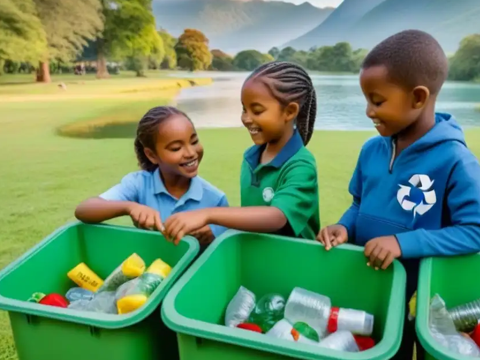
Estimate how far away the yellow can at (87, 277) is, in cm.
104.0
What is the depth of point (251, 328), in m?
0.82
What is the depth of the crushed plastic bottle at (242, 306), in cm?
92.8
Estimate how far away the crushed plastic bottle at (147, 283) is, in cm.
84.9
